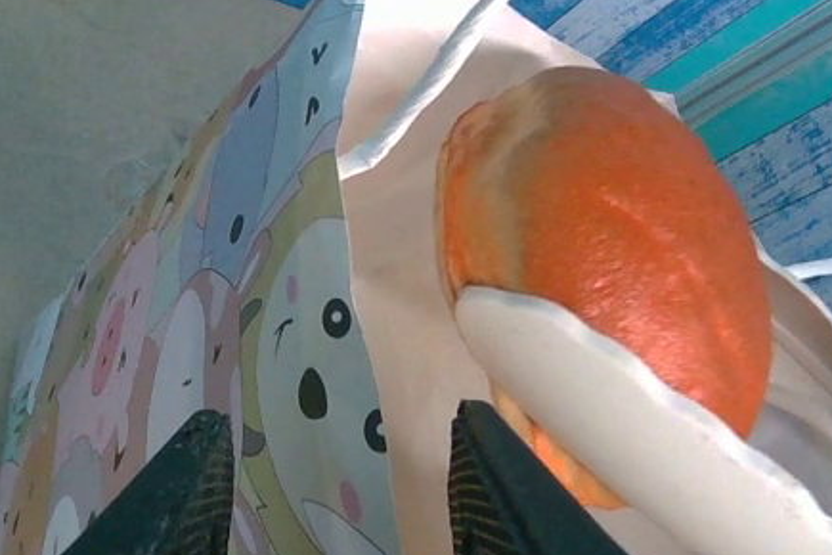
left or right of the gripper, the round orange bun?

right

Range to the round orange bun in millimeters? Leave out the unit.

136

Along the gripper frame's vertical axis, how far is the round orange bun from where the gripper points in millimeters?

8 up

